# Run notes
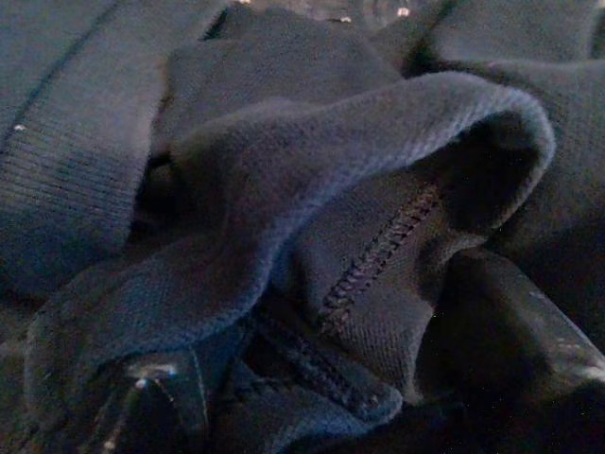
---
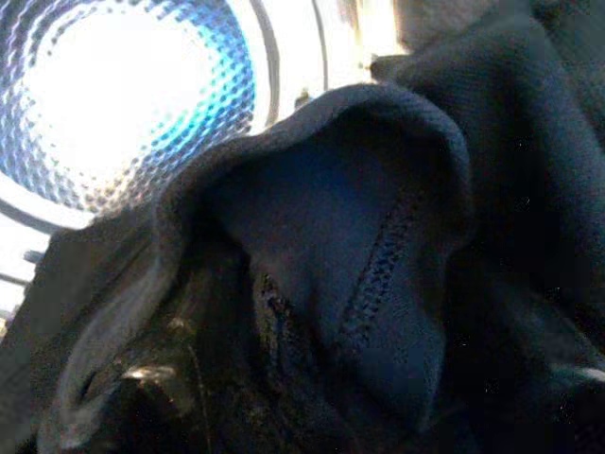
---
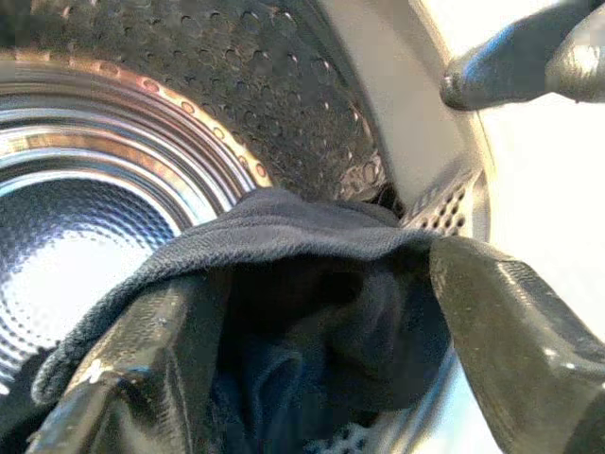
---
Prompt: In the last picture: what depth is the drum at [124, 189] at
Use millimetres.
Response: About 552 millimetres.

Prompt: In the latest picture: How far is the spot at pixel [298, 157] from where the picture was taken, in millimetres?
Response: The camera is 509 millimetres from the spot at pixel [298, 157].

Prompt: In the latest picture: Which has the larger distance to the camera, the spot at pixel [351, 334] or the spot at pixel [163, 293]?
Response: I'd go with the spot at pixel [351, 334].

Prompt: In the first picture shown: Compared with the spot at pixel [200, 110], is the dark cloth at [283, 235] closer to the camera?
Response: yep

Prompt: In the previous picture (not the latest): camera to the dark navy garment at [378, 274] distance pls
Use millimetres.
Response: About 77 millimetres from the camera.

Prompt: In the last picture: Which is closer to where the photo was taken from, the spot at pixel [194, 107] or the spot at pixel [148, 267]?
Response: The spot at pixel [148, 267] sits closer.

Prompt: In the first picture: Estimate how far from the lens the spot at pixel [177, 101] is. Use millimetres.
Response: Looks like 91 millimetres.

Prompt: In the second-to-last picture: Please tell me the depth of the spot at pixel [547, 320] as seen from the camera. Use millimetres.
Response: Looks like 61 millimetres.

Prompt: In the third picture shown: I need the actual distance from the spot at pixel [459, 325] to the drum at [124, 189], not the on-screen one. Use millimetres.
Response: approx 561 millimetres

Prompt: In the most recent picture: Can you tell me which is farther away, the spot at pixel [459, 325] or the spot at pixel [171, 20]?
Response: The spot at pixel [171, 20] is further away.

